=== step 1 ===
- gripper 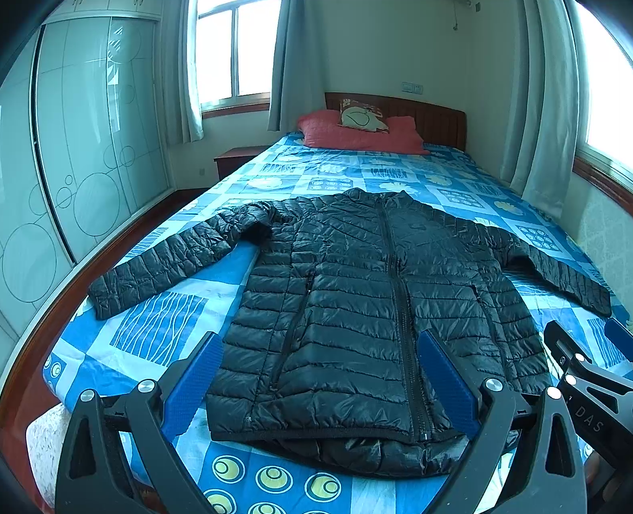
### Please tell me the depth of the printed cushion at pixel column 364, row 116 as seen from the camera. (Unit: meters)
Estimated at 1.42 metres.

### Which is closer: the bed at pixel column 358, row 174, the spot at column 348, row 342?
Going with the spot at column 348, row 342.

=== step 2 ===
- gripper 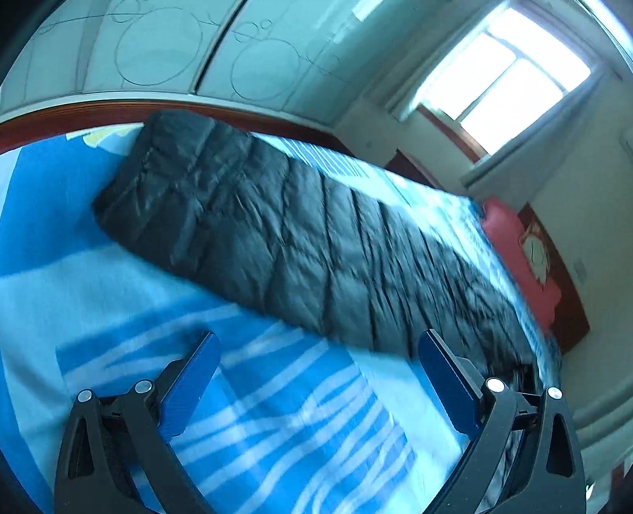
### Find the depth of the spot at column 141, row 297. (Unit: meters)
Close to 0.11 metres.

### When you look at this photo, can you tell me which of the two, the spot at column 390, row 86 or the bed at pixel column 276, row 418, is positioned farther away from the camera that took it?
Farther: the spot at column 390, row 86

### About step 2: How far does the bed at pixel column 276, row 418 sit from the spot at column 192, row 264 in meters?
0.10 metres or so.

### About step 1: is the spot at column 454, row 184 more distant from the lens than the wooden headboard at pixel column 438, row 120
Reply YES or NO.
NO

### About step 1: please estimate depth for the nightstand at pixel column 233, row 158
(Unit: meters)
Estimated at 1.71 metres.

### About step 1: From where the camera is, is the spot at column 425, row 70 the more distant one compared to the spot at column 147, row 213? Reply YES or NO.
NO

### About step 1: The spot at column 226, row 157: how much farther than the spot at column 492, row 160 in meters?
Just about 0.52 metres.

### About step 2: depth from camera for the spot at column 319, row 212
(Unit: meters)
I'd estimate 0.21 metres.

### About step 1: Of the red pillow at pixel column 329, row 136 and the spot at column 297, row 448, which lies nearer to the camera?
That's the spot at column 297, row 448.

